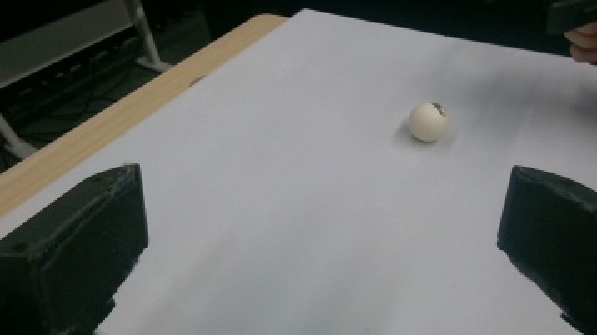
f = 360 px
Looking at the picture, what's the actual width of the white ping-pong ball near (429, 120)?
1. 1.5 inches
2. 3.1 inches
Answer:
1.
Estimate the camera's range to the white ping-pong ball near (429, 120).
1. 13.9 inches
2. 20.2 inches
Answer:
1.
